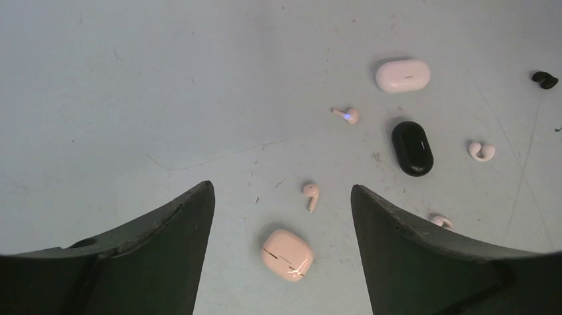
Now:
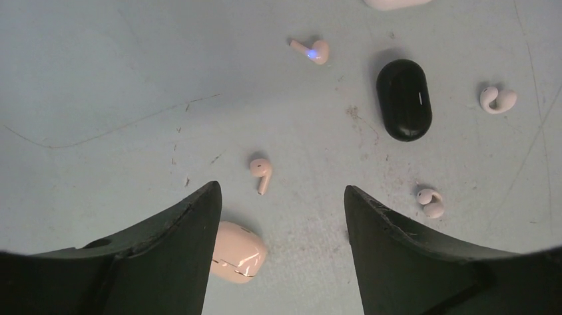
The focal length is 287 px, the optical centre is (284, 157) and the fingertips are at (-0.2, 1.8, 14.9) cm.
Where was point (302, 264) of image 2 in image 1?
[341, 275]
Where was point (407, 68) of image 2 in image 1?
[411, 126]
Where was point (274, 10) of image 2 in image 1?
[322, 92]
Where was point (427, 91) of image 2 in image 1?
[427, 141]
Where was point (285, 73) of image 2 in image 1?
[329, 129]
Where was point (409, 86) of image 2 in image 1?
[413, 136]
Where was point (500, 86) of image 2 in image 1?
[482, 143]
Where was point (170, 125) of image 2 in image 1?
[250, 159]
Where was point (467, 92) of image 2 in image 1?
[458, 146]
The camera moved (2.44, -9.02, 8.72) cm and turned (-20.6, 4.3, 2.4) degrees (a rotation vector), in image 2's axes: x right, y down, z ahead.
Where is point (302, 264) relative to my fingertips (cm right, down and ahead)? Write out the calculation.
In image 1: (341, 275)
Lens distortion: small
Corrected for the turn = (341, 275) rotated by (20.6, -4.3, -2.4) degrees = (318, 163)
Parallax in y = 163 − 264 = -101 px
Pixels from centre = 163 − 157 = 6 px
Depth = (focal length × move down − pixels from centre × move ahead) ÷ parallax = (287 × (-9.02) − 6 × 8.72) ÷ (-101) = (-2588.74 − 52.32) ÷ (-101) = -2641.06 ÷ (-101) = 26.1 cm
Right of the camera = (x − centre x) × depth ÷ focal length = (302 − 284) × 26.1 ÷ 287 = 1.6 cm
Down from the camera = (y − centre y) × depth ÷ focal length = (264 − 157) × 26.1 ÷ 287 = 9.7 cm
Offset = (right, down, depth) − fingertips = (1.6, 9.7, 26.1) − (-0.2, 1.8, 14.9) = (1.8, 7.9, 11.2) cm
Between the fingers? no
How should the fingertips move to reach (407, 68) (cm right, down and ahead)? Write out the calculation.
In image 1: (411, 126)
Lens distortion: small
Corrected for the turn = (411, 126) rotated by (20.6, -4.3, -2.4) degrees = (395, 10)
Parallax in y = 10 − 68 = -58 px
Pixels from centre = 10 − 157 = -147 px
Depth = (focal length × move down − pixels from centre × move ahead) ÷ parallax = (287 × (-9.02) − (-147) × 8.72) ÷ (-58) = (-2588.74 − (-1281.84)) ÷ (-58) = -1306.9 ÷ (-58) = 22.5 cm
Right of the camera = (x − centre x) × depth ÷ focal length = (407 − 284) × 22.5 ÷ 287 = 9.6 cm
Down from the camera = (y − centre y) × depth ÷ focal length = (68 − 157) × 22.5 ÷ 287 = -7.0 cm
Offset = (right, down, depth) − fingertips = (9.6, -7.0, 22.5) − (-0.2, 1.8, 14.9) = (9.8, -8.8, 7.6) cm
Between the fingers? no
